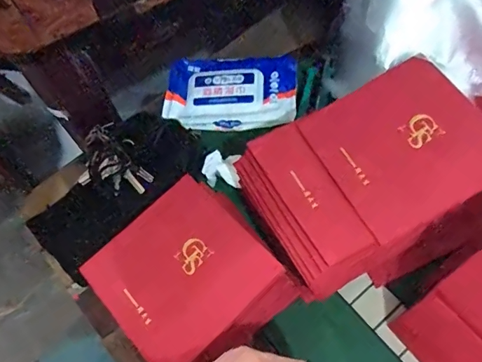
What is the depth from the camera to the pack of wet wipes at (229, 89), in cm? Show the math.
Edges: (164, 96), (297, 92)
Actual size across the line of sight ~ 16.6 cm
Apparent size = sqrt((297 - 164)**2 + (96 - 92)**2) = 133 px
Focal length ~ 410 px
Distance = focal length * actual size / apparent size = 410 * 16.6 / 133 = 51.2 cm
